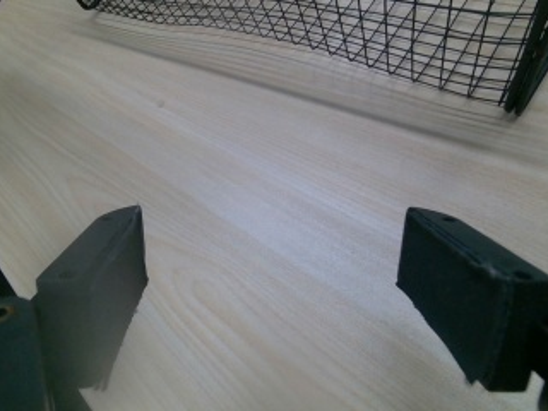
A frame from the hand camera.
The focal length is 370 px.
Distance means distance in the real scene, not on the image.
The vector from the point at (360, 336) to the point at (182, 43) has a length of 23.9 cm.
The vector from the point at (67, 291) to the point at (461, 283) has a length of 7.5 cm.
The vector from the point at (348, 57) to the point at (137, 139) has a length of 14.2 cm.
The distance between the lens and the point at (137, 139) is 24.2 cm.
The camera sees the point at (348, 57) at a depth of 21.8 cm.
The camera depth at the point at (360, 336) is 14.8 cm.
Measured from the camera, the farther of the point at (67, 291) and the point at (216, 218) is the point at (216, 218).
